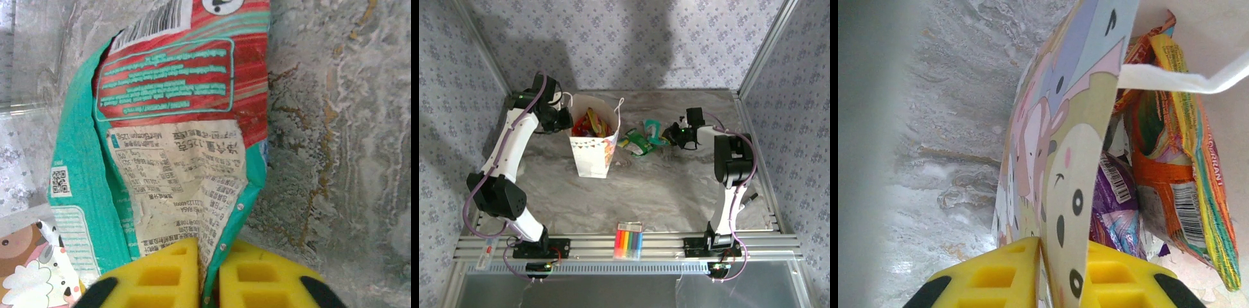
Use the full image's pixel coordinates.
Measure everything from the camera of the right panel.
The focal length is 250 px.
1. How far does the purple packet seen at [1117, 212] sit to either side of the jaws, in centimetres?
Just about 4.4 centimetres to the right.
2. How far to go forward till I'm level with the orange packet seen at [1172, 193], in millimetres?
That'd be 56 millimetres.
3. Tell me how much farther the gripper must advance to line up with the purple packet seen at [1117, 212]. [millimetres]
61 millimetres ahead.
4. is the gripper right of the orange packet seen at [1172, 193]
nope
